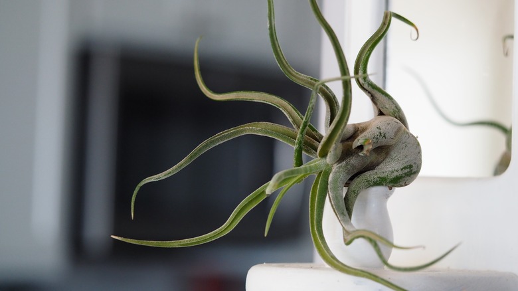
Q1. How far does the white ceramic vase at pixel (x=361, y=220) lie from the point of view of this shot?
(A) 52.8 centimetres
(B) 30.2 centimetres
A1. A

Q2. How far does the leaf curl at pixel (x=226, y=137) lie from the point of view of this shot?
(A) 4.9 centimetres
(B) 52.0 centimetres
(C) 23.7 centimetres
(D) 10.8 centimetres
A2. B

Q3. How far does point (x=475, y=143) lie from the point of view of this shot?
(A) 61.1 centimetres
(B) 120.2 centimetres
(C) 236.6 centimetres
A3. A

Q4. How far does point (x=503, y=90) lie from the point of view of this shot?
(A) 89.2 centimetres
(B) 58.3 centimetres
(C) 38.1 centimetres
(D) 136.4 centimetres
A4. B

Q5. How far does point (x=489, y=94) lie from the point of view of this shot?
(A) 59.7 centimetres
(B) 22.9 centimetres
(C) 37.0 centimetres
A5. A

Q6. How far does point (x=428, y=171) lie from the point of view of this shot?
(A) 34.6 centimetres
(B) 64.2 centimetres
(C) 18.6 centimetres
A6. B

